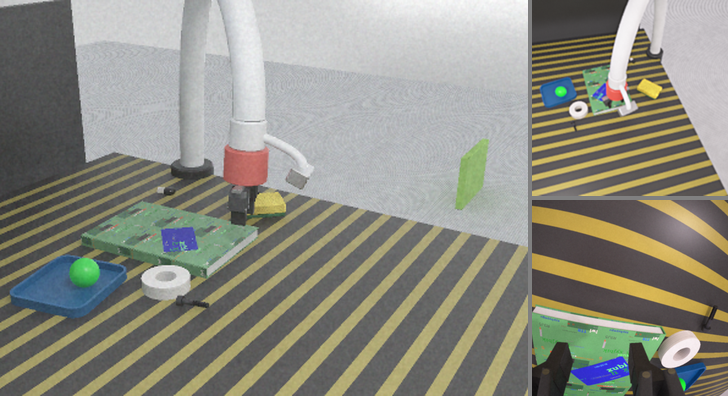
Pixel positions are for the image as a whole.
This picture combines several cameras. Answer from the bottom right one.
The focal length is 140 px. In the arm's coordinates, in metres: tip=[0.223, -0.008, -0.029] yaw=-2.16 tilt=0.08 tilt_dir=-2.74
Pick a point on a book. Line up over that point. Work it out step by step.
Book: pixel (590, 344)
Where the gripper would land: (598, 308)
Error right in the picture ≈ -0.012 m
Error up in the picture ≈ -0.041 m
Picture right, in the arm's axes = (cos(yaw), sin(yaw)) = (cos(-2.16), sin(-2.16)) = (-0.556, -0.831)
Picture up, in the arm's axes = (-sin(yaw), cos(yaw)) = (0.831, -0.556)
Move = error right × picture right + error up × picture up = -0.012 × (-0.556, -0.831) + (-0.041) × (0.831, -0.556) = (-0.027, 0.033) m
Goal = tip + move = (0.223, -0.008) + (-0.027, 0.033) = (0.196, 0.025) m
Length of the move = √((-0.027)² + 0.033²) = 0.043 m
Lined up before the move (within 0.02 m)? 0.043 ≥ 0.02, so no
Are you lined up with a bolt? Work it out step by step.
Bolt: pixel (706, 326)
Where the gripper would land: (598, 308)
Error right in the picture ≈ 0.163 m
Error up in the picture ≈ -0.042 m
Picture right, in the arm's axes = (cos(yaw), sin(yaw)) = (cos(-2.16), sin(-2.16)) = (-0.556, -0.831)
Picture up, in the arm's axes = (-sin(yaw), cos(yaw)) = (0.831, -0.556)
Move = error right × picture right + error up × picture up = 0.163 × (-0.556, -0.831) + (-0.042) × (0.831, -0.556) = (-0.126, -0.112) m
Goal = tip + move = (0.223, -0.008) + (-0.126, -0.112) = (0.097, -0.120) m
Length of the move = √((-0.126)² + (-0.112)²) = 0.169 m
Lined up (within 0.02 m)? 0.169 ≥ 0.02, so no
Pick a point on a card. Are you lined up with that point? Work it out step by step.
Card: pixel (602, 371)
Where the gripper would land: (598, 308)
Error right in the picture ≈ -0.002 m
Error up in the picture ≈ -0.102 m
Picture right, in the arm's axes = (cos(yaw), sin(yaw)) = (cos(-2.16), sin(-2.16)) = (-0.556, -0.831)
Picture up, in the arm's axes = (-sin(yaw), cos(yaw)) = (0.831, -0.556)
Move = error right × picture right + error up × picture up = -0.002 × (-0.556, -0.831) + (-0.102) × (0.831, -0.556) = (-0.084, 0.058) m
Goal = tip + move = (0.223, -0.008) + (-0.084, 0.058) = (0.139, 0.050) m
Length of the move = √((-0.084)² + 0.058²) = 0.102 m
Lined up (within 0.02 m)? 0.102 ≥ 0.02, so no
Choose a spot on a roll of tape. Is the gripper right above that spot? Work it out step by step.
Roll of tape: pixel (677, 345)
Where the gripper would land: (598, 308)
Error right in the picture ≈ 0.106 m
Error up in the picture ≈ -0.059 m
Picture right, in the arm's axes = (cos(yaw), sin(yaw)) = (cos(-2.16), sin(-2.16)) = (-0.556, -0.831)
Picture up, in the arm's axes = (-sin(yaw), cos(yaw)) = (0.831, -0.556)
Move = error right × picture right + error up × picture up = 0.106 × (-0.556, -0.831) + (-0.059) × (0.831, -0.556) = (-0.108, -0.055) m
Goal = tip + move = (0.223, -0.008) + (-0.108, -0.055) = (0.115, -0.063) m
Length of the move = √((-0.108)² + (-0.055)²) = 0.121 m
Lined up (within 0.02 m)? 0.121 ≥ 0.02, so no
